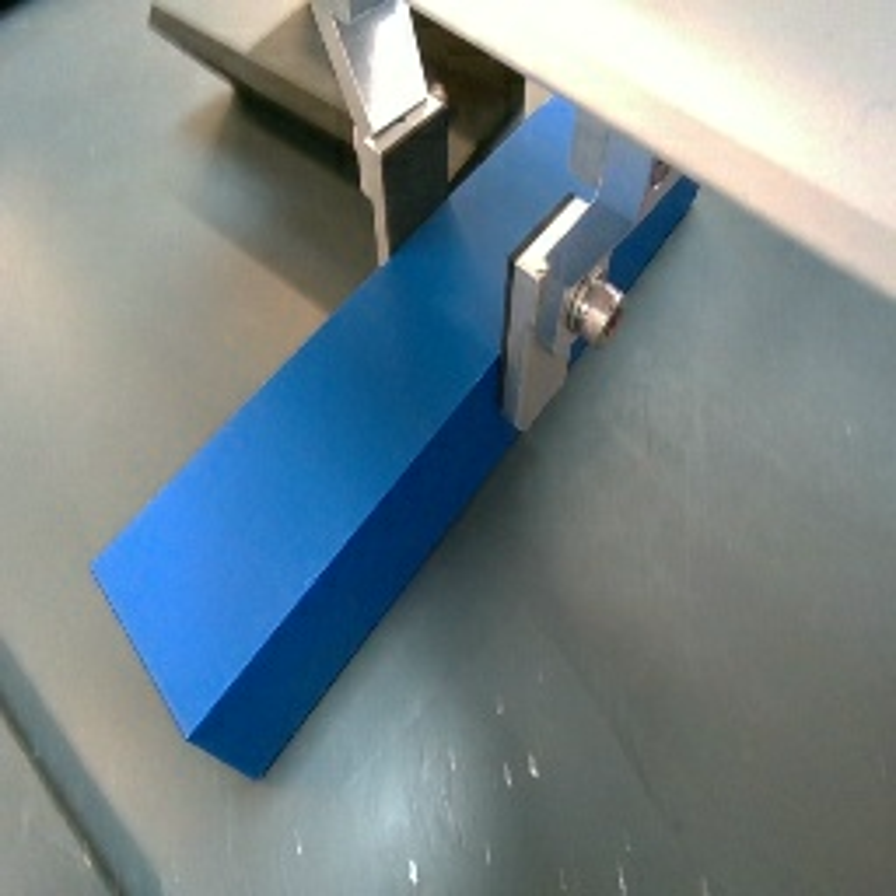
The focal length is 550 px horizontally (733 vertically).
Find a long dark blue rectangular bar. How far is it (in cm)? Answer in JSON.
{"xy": [250, 582], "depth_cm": 10.4}
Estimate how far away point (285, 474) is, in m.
0.11
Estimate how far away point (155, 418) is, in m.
0.17
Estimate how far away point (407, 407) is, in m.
0.12
